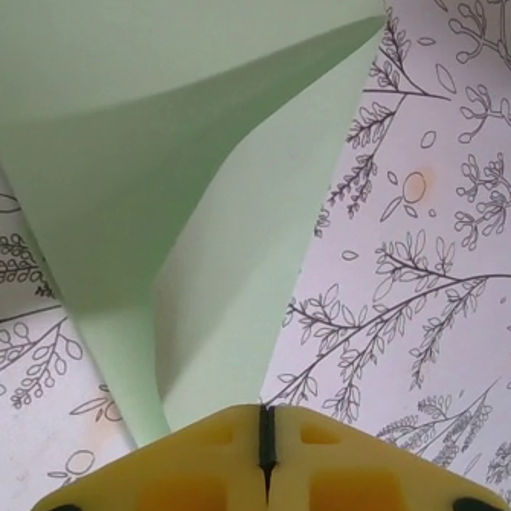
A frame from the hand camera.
If we only count the gripper's forward direction, how far is the folded green paper at column 145, row 32 from the fingertips?
A. 0.07 m
B. 0.05 m
B. 0.05 m
Say the move that gets the fingers lined up with the folded green paper at column 145, row 32.
A. 0.02 m right, 0.05 m down
B. 0.02 m left, 0.05 m down
C. 0.02 m left, 0.05 m up
D. 0.02 m right, 0.05 m up
C. 0.02 m left, 0.05 m up
